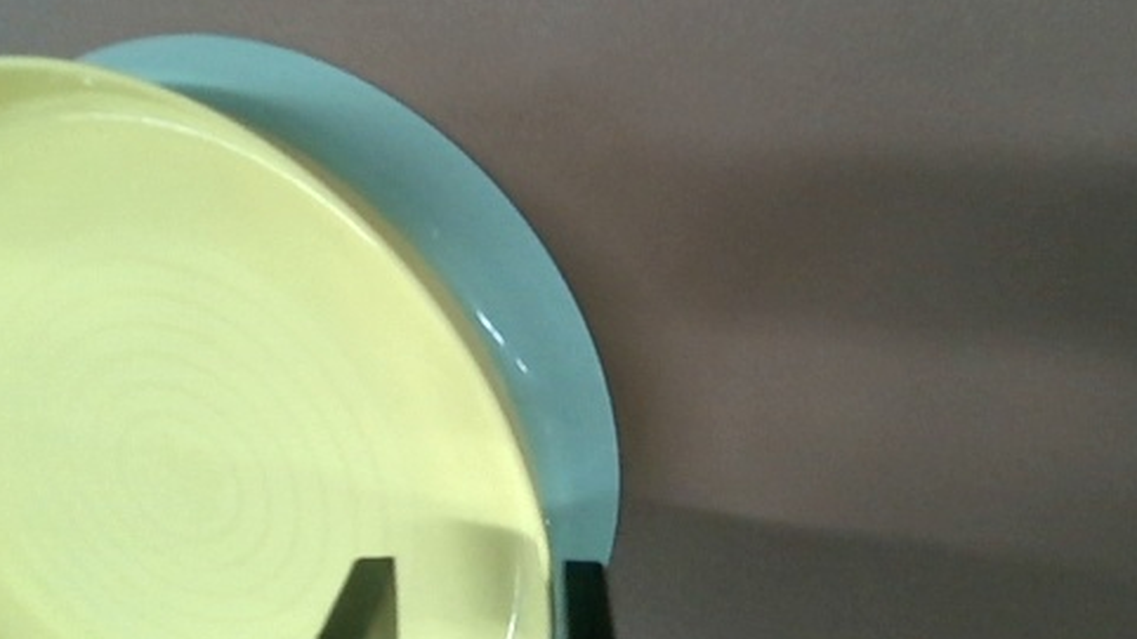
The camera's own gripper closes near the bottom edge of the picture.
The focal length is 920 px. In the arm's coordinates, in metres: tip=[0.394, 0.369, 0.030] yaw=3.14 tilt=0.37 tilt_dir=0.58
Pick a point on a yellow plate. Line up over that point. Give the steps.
Yellow plate: at (121, 376)
Going straight down, the gripper lands at: (512, 568)
Error right in the image ≈ -0.090 m
Error up in the image ≈ 0.028 m
Image right, in the arm's axes = (cos(yaw), sin(yaw)) = (cos(3.14), sin(3.14)) = (-1.000, 0.002)
Image up, in the arm's axes = (-sin(yaw), cos(yaw)) = (-0.002, -1.000)
Move = error right × image right + error up × image up = -0.090 × (-1.000, 0.002) + 0.028 × (-0.002, -1.000) = (0.090, -0.028) m
Goal = tip + move = (0.394, 0.369) + (0.090, -0.028) = (0.484, 0.341) m
Distance to move = √(0.090² + (-0.028)²) = 0.094 m
Lined up before the move (within 0.02 m)? 0.094 ≥ 0.02, so no
